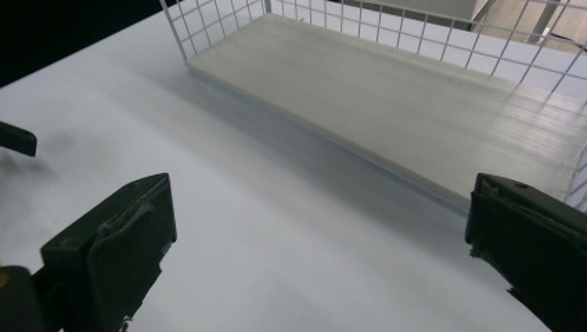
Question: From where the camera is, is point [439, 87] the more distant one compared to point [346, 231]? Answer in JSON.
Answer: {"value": true}

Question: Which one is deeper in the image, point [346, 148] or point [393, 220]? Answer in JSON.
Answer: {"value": "point [346, 148]"}

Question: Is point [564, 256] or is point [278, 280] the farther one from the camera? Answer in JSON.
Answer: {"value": "point [278, 280]"}

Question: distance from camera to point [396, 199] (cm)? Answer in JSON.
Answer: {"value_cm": 23.3}

